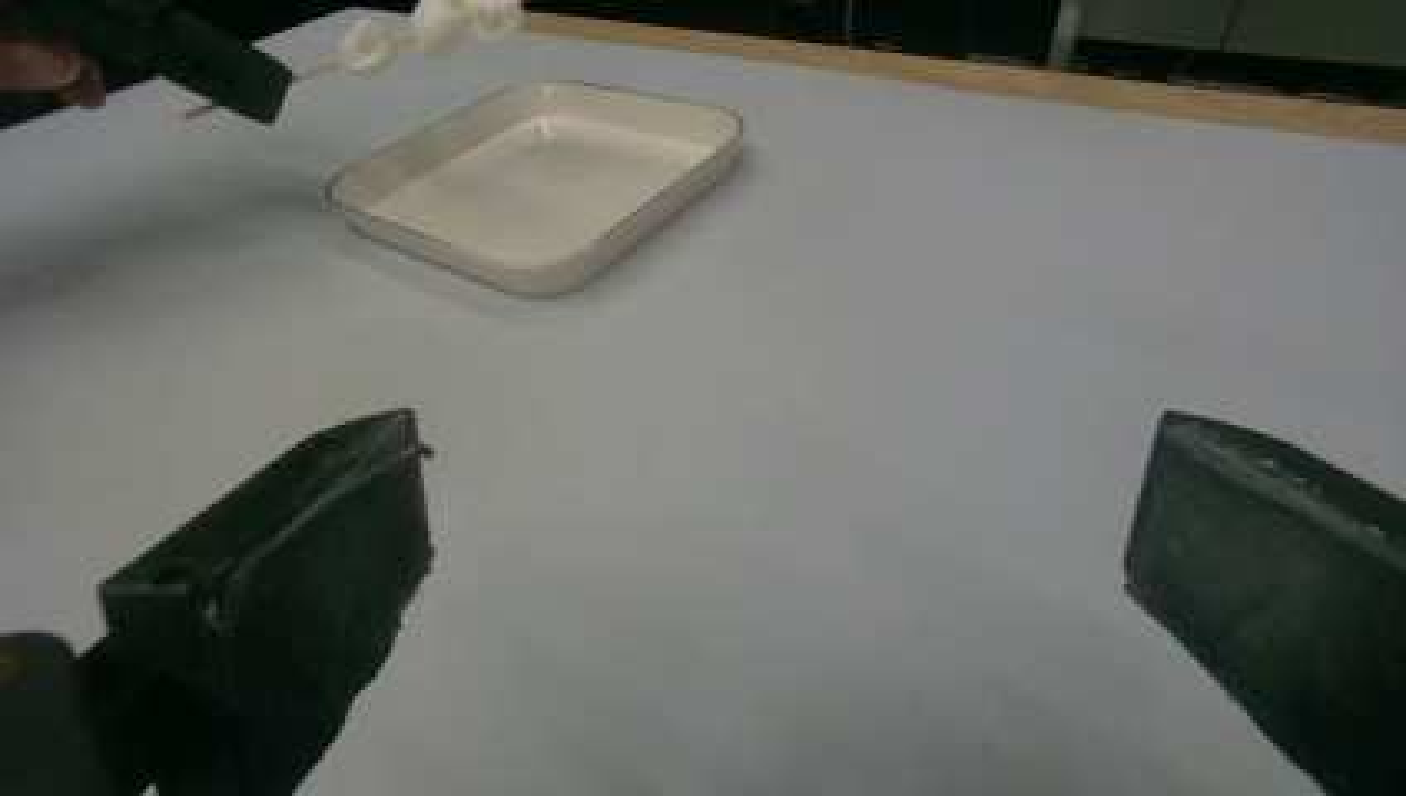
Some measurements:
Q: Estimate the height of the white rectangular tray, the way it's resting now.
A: 19 mm.
